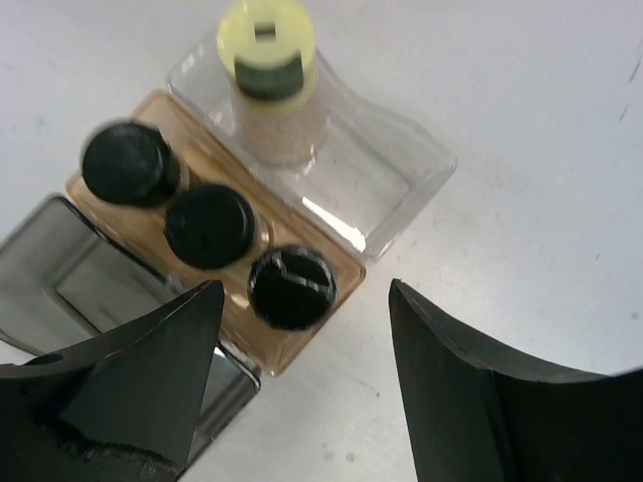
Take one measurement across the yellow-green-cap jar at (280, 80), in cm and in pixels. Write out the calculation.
Actual size ≈ 4.3 cm
Opposite edges: (233, 89), (318, 74)
Apparent size = √((318 - 233)² + (89 - 74)²) = 86 px
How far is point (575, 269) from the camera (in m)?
0.292
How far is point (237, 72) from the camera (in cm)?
18.0
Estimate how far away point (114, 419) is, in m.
0.072
